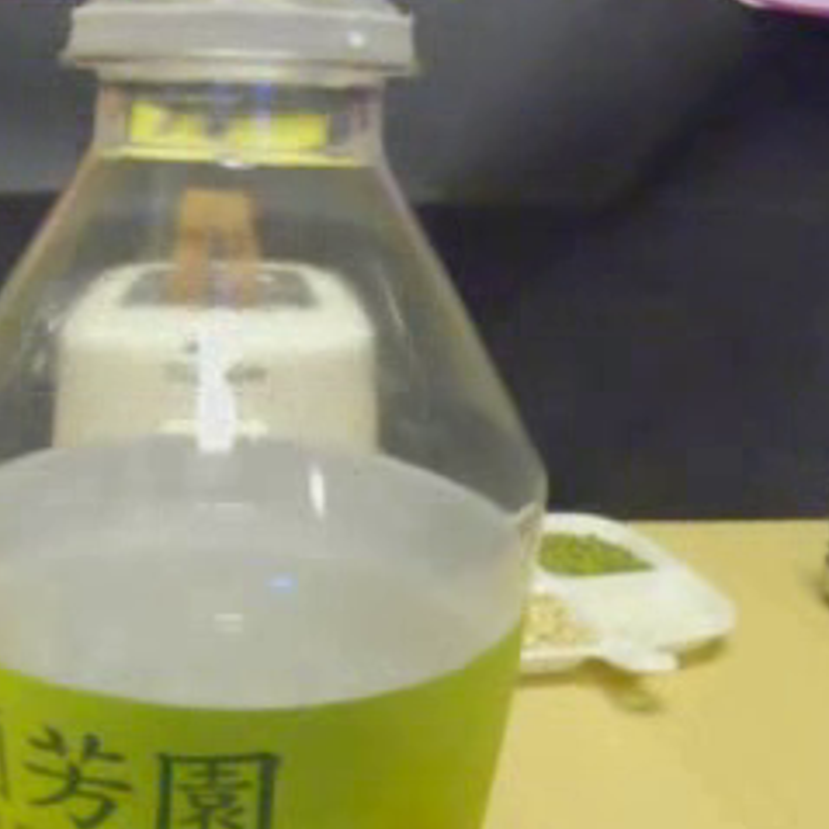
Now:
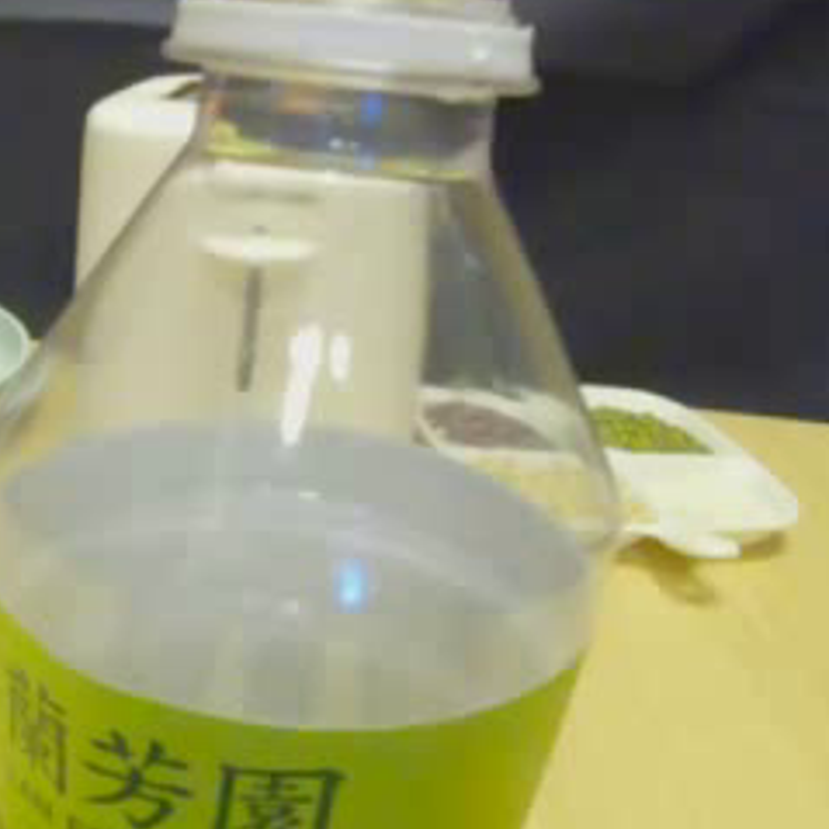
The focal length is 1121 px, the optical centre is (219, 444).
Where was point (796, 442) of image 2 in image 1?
[728, 543]
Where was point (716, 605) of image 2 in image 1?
[660, 713]
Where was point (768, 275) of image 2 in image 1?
[695, 381]
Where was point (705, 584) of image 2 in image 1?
[650, 695]
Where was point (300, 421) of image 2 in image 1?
moved
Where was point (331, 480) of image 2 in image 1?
moved
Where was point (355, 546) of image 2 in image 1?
moved
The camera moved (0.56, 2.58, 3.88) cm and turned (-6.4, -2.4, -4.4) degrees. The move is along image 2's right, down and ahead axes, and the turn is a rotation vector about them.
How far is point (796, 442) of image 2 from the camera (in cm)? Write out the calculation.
In image 1: (728, 543)
Lens distortion: too large to triangulate
Estimated depth ~ 62.1 cm
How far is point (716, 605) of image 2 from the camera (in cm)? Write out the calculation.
In image 1: (660, 713)
Lens distortion: too large to triangulate
Estimated depth ~ 41.2 cm
